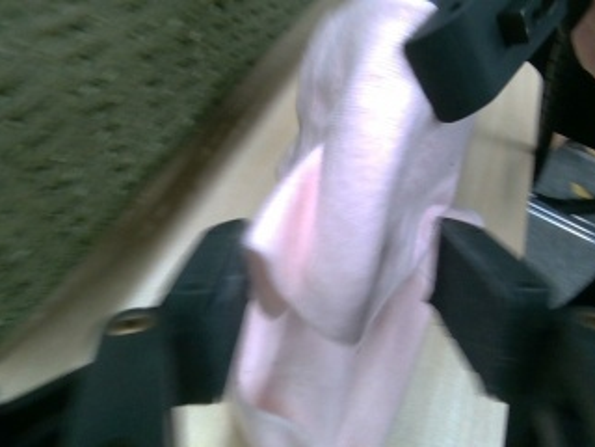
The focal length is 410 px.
How much distance lies between point (558, 401) and point (450, 45), point to point, in cm?
6.7 cm.
How much distance lies between point (467, 313) and the pink cloth located at (356, 196), point to point, in cm?
3.4 cm.
How much distance lies between point (499, 343) and point (434, 323), point to point, in cm?
13.3 cm.
